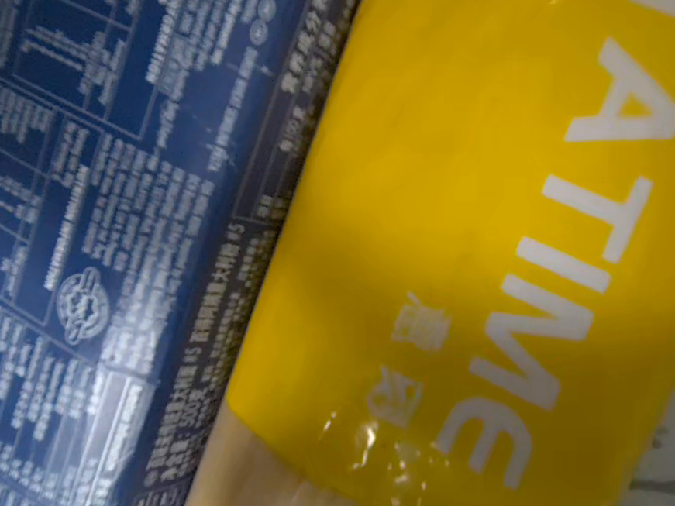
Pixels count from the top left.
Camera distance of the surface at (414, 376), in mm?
80 mm
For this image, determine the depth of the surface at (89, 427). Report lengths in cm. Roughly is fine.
11 cm
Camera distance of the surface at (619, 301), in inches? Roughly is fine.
3 in
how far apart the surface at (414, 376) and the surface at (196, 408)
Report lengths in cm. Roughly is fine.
6 cm
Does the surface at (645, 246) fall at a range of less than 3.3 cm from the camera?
No
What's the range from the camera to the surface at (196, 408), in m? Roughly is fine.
0.12 m
